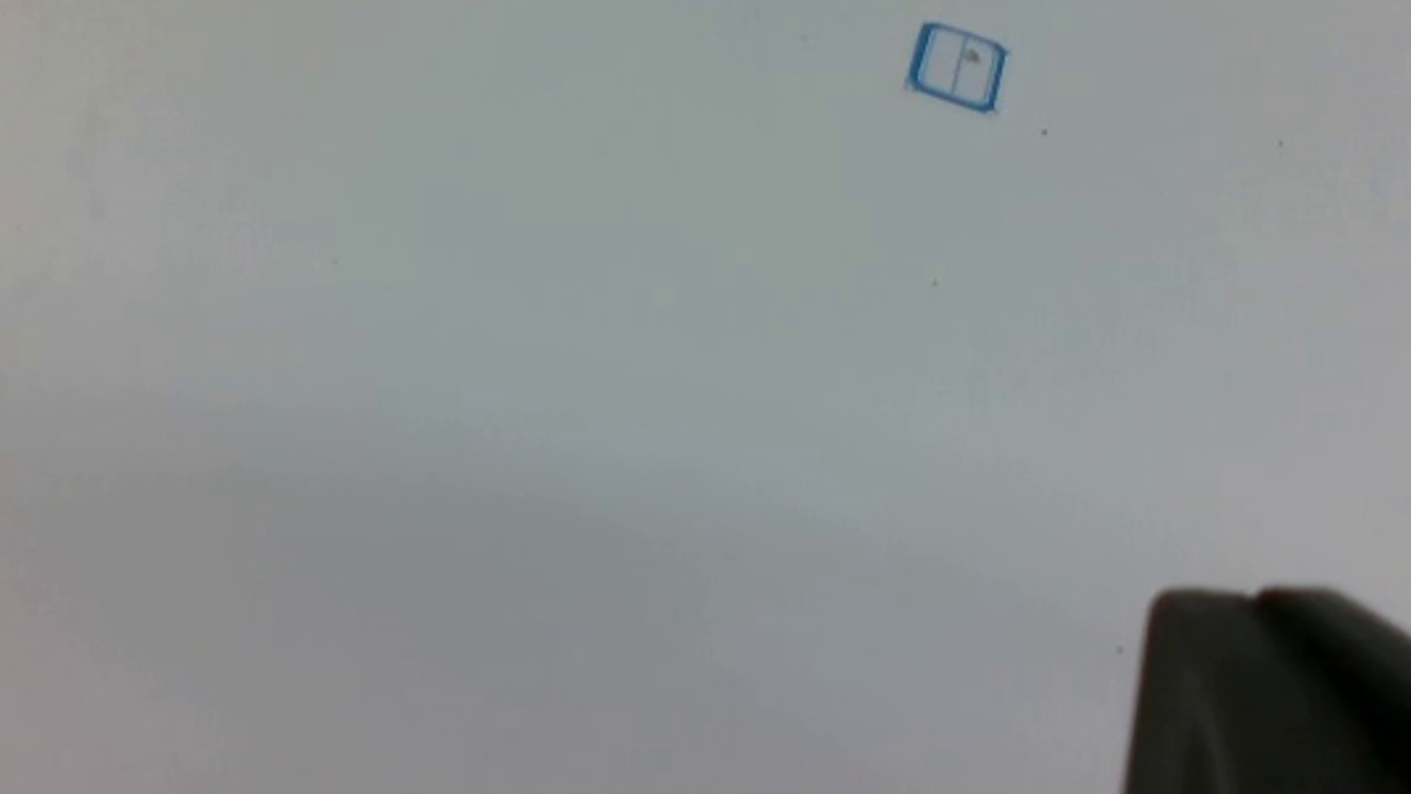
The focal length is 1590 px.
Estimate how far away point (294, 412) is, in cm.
27.0
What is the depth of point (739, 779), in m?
0.241
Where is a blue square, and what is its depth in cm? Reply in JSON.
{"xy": [956, 64], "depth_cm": 38.9}
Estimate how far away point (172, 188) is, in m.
0.300
